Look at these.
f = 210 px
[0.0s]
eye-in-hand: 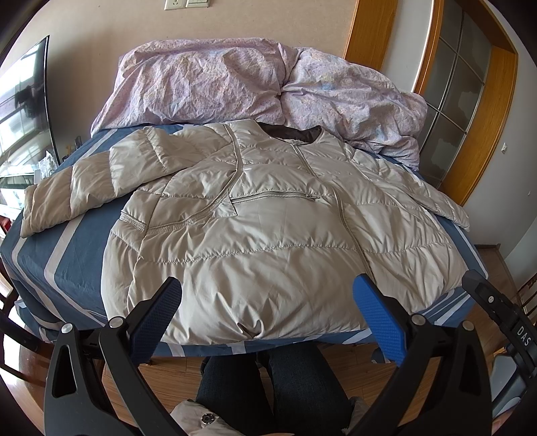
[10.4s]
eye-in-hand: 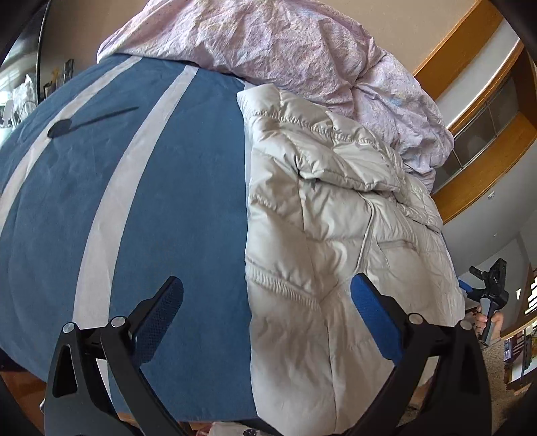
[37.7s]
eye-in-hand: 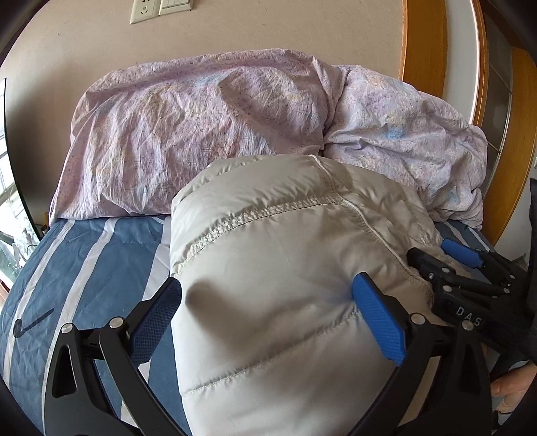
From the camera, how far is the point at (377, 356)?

80 mm

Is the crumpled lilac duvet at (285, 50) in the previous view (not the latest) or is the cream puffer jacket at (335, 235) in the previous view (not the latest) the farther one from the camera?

The crumpled lilac duvet

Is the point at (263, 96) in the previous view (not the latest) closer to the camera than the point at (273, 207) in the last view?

No

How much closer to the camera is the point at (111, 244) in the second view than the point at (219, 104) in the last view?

161 mm

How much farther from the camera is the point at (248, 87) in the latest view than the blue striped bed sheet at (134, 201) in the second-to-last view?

159 mm

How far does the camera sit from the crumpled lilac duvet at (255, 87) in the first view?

517 mm

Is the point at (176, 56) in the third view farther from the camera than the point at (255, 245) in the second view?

Yes

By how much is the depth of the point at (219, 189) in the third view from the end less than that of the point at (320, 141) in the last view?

63 mm

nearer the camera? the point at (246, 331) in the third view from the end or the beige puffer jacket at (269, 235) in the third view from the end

The point at (246, 331) in the third view from the end

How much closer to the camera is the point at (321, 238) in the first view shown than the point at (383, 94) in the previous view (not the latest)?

224 mm

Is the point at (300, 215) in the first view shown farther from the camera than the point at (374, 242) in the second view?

Yes

